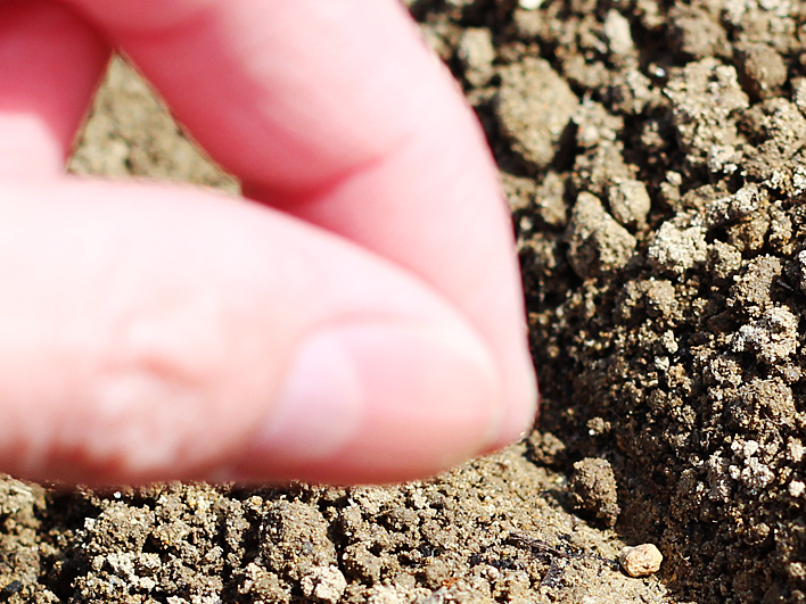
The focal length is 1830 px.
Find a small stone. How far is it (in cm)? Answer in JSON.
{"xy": [535, 112], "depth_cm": 16.8}
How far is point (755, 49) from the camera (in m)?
0.160
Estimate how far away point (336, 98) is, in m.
0.127
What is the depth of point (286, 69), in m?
0.125
